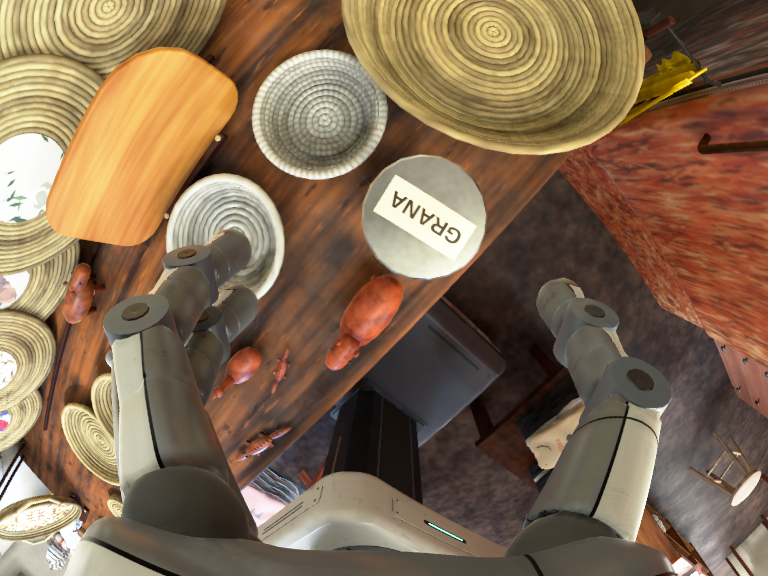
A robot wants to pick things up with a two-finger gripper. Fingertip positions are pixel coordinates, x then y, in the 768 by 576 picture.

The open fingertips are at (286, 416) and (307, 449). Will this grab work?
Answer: No

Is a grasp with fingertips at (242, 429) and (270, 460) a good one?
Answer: Yes

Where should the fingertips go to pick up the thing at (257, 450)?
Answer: [[250, 430], [273, 452]]

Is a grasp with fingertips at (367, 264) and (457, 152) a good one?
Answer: Yes

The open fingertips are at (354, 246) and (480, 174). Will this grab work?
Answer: Yes

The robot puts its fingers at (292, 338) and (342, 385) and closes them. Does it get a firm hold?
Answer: No

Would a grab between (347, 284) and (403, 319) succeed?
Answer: Yes

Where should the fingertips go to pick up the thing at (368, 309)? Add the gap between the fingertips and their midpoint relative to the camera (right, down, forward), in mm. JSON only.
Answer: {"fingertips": [[335, 299], [390, 342]], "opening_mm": 78, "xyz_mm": [-23, 37, 397]}

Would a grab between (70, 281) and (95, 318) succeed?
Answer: Yes

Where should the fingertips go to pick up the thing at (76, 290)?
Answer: [[68, 276], [92, 315]]

